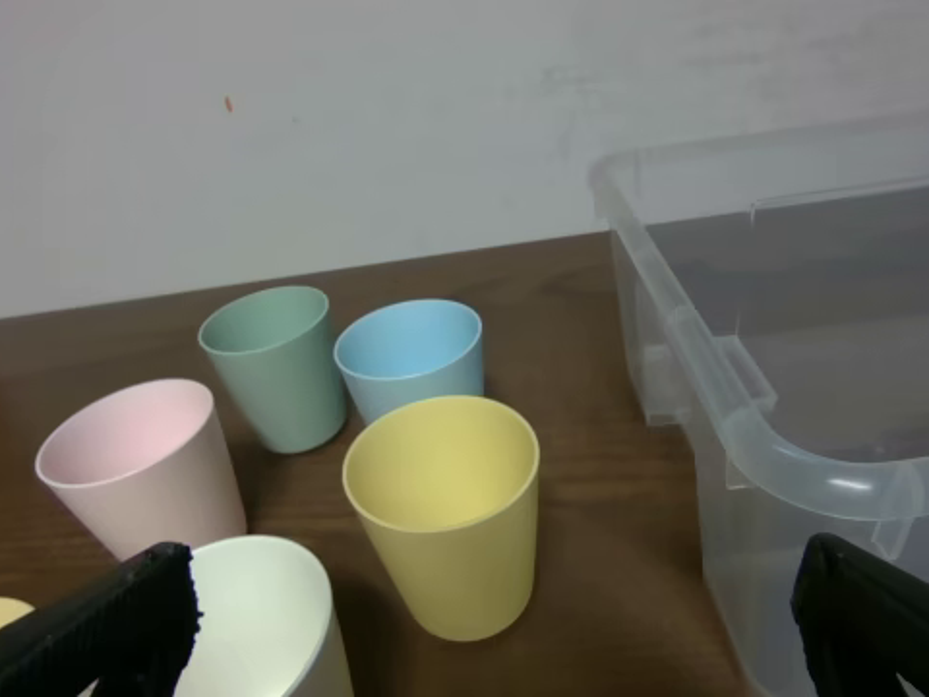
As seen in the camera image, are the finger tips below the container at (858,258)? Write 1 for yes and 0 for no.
1
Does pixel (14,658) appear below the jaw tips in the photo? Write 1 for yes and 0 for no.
1
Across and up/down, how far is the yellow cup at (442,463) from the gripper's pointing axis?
0.018 m left, 0.099 m down
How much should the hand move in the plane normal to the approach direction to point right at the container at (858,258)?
0.237 m right, 0.049 m down
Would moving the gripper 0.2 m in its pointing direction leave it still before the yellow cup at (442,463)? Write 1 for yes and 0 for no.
0
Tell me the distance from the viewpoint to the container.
0.394 m
